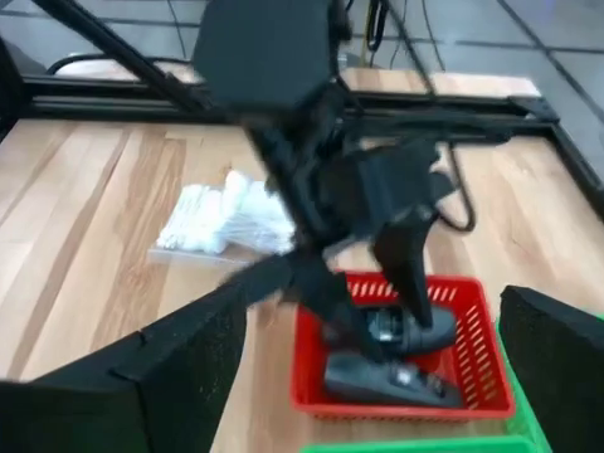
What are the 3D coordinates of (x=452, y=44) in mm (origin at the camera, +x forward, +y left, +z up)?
(2774, -1055, 1275)

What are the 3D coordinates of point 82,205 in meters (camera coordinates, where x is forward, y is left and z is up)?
(0.454, 0.233, 0.022)

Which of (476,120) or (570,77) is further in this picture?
(570,77)

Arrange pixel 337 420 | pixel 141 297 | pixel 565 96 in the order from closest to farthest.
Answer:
1. pixel 337 420
2. pixel 141 297
3. pixel 565 96

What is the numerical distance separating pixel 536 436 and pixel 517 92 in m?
0.567

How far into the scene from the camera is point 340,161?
0.731 ft

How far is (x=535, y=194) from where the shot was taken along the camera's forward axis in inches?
19.25

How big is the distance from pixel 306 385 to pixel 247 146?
1.080ft

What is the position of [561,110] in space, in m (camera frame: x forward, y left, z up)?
(2.282, -1.537, 0.690)

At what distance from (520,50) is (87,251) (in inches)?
126.61

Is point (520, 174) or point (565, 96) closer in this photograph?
point (520, 174)

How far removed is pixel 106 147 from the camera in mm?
519

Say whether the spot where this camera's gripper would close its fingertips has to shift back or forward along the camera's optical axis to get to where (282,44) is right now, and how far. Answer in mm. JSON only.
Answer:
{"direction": "forward", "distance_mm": 75}

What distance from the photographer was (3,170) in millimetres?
487

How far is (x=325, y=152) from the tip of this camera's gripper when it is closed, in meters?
0.157

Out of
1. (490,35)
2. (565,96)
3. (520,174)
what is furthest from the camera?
(490,35)

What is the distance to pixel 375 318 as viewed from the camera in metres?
0.328

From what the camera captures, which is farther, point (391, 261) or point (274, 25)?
point (391, 261)

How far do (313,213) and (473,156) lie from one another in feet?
1.235

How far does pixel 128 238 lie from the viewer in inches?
16.79

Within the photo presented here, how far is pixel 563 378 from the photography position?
0.076m

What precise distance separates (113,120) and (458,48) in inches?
109.50

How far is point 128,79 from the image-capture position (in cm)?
59.2

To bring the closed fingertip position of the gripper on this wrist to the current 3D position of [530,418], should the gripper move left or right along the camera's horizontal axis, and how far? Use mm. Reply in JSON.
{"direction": "right", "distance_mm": 132}

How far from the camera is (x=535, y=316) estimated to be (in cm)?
8.5

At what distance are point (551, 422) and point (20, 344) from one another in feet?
1.287

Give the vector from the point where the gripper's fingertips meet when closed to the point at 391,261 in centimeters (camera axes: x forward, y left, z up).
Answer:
(18.1, -4.5, -0.6)
